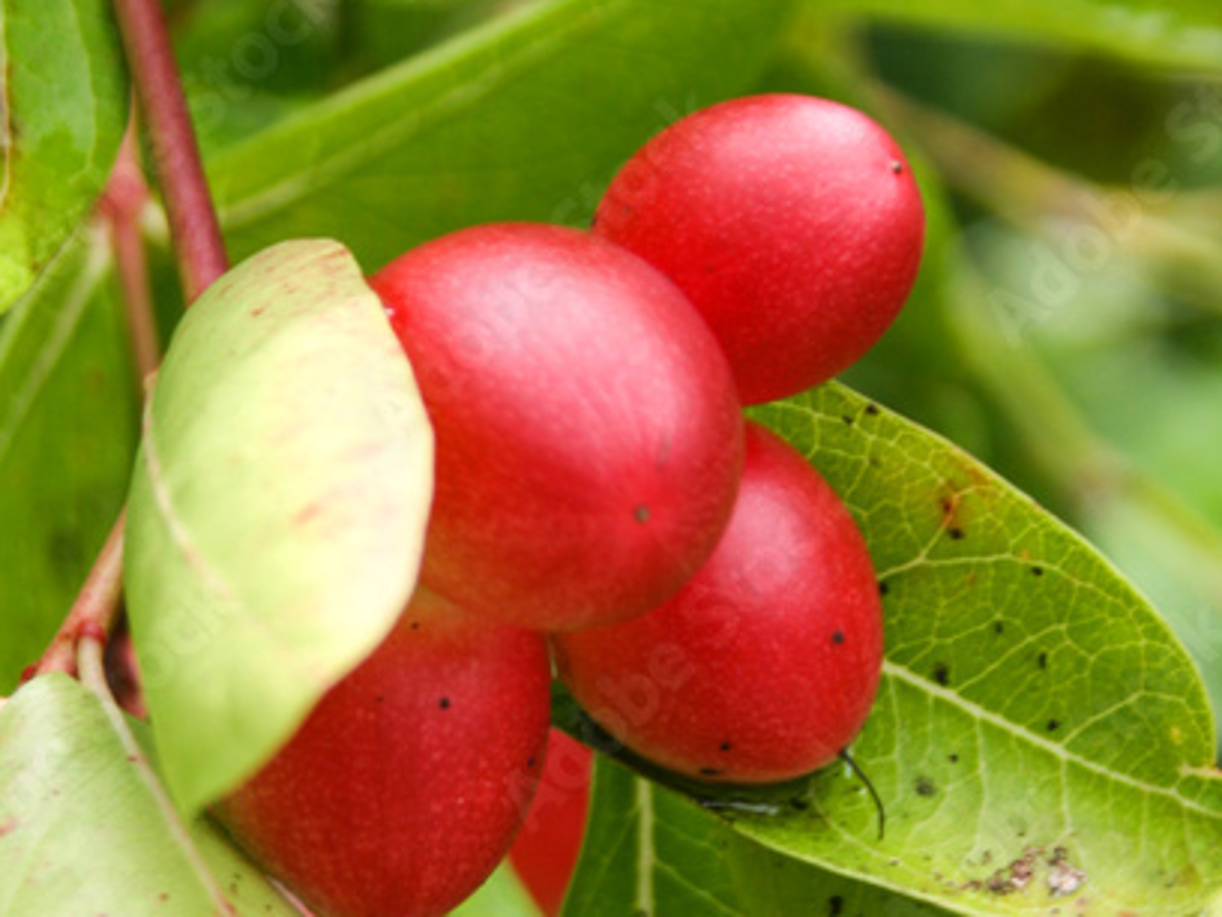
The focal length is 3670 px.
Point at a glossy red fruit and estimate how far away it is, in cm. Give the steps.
Position in the image: (561, 424)
Opposite edges: (495, 226), (624, 612)
Size in pixels = sqrt((624 - 495)^2 + (612 - 226)^2) = 407 px
True size ≈ 1.9 cm
Depth = focal length * true size / size in pixels = 3670 * 1.9 / 407 = 17.1 cm
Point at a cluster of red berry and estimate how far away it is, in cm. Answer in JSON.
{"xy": [612, 510], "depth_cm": 17.0}
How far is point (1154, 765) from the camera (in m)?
0.192
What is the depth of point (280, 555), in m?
0.159
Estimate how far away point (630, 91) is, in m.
0.229
